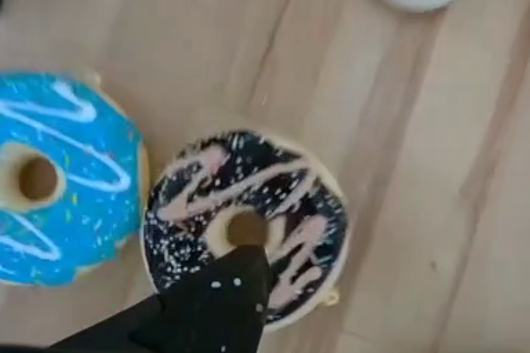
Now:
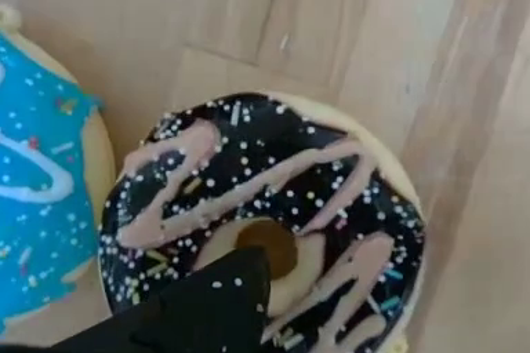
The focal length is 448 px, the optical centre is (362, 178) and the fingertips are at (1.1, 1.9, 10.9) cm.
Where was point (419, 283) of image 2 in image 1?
[343, 249]
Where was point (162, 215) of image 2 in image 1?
[186, 201]
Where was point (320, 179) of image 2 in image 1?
[284, 182]
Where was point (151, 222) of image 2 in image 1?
[179, 205]
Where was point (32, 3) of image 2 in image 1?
[104, 71]
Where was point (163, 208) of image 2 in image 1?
[188, 197]
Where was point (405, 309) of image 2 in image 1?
[335, 264]
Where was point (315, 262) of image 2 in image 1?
[279, 233]
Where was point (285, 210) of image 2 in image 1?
[261, 200]
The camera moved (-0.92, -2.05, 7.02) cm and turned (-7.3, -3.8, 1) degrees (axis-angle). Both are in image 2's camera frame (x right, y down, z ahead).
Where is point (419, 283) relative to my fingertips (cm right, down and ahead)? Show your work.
Match in image 1: (343, 249)
Lens distortion: small
With the camera's turn undone = (343, 249) rotated by (7.3, 3.8, -1) degrees = (374, 191)
Disparity in y = 191 - 283 = -92 px
Pixels from centre = 191 - 178 = 13 px
Depth = (focal length × move down - pixels from centre × move ahead) / disparity = (448 × (-2.05) - 13 × 7.02) / (-92) = (-918.4 - 91.26) / (-92) = -1009.66 / (-92) = 11.0 cm
Right of the camera = (x - centre x) × depth / focal length = (419 - 362) × 11.0 / 448 = 1.4 cm
Down from the camera = (y - centre y) × depth / focal length = (283 - 178) × 11.0 / 448 = 2.6 cm
From the fingertips = (right, down, depth) - fingertips = (1.4, 2.6, 11.0) - (1.1, 1.9, 10.9) = (0.3, 0.7, 0.1) cm
Between the fingers? yes
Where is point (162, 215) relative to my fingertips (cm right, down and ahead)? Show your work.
Match in image 1: (186, 201)
Lens distortion: small
With the camera's turn undone = (186, 201) rotated by (7.3, 3.8, -1) degrees = (219, 147)
Disparity in y = 147 - 215 = -68 px
Pixels from centre = 147 - 178 = -31 px
Depth = (focal length × move down - pixels from centre × move ahead) / disparity = (448 × (-2.05) - (-31) × 7.02) / (-68) = (-918.4 - (-217.62)) / (-68) = -700.78 / (-68) = 10.3 cm
Right of the camera = (x - centre x) × depth / focal length = (162 - 362) × 10.3 / 448 = -4.6 cm
Down from the camera = (y - centre y) × depth / focal length = (215 - 178) × 10.3 / 448 = 0.9 cm
From the fingertips = (right, down, depth) - fingertips = (-4.6, 0.9, 10.3) - (1.1, 1.9, 10.9) = (-5.7, -1.0, -0.6) cm
Between the fingers? no
